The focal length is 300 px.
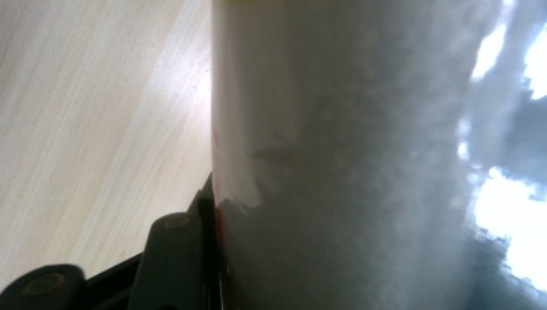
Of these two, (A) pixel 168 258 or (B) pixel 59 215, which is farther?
(B) pixel 59 215

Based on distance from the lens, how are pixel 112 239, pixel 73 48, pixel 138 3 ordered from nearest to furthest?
pixel 73 48
pixel 138 3
pixel 112 239

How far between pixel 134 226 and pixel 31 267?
0.093 meters

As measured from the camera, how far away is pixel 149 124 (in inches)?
9.69

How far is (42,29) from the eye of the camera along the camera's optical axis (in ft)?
0.476

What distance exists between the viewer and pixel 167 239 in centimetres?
6.5

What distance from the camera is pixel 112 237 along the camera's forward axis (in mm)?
268

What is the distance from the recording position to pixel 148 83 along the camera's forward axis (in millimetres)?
224

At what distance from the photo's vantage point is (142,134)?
243mm

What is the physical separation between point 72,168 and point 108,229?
0.082 metres

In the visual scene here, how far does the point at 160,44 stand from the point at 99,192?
0.394ft

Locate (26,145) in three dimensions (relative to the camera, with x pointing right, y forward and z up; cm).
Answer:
(-13.5, 16.4, 0.5)

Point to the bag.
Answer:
(343, 152)

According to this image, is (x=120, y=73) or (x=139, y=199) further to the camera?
(x=139, y=199)

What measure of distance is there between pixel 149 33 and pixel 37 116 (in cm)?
8.7

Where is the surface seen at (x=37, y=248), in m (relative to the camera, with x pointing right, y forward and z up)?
(-0.157, 0.200, -0.062)

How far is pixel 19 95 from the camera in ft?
0.490

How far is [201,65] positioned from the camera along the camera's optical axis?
0.904 ft
